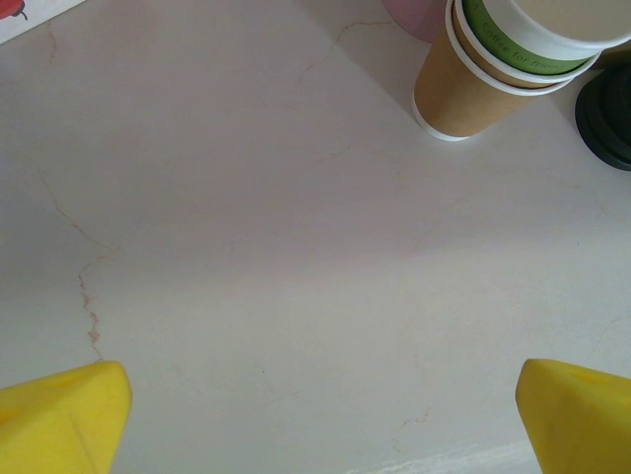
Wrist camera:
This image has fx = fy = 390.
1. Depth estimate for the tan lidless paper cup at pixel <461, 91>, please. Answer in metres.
It's 0.235 metres away.
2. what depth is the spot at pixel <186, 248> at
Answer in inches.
It's 10.4 inches away.
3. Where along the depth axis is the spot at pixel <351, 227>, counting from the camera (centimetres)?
It's 28.1 centimetres away.
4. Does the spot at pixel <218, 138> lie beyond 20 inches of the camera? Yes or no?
no
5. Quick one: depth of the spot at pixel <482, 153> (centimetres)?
That's 30.6 centimetres.
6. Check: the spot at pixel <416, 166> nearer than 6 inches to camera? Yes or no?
no
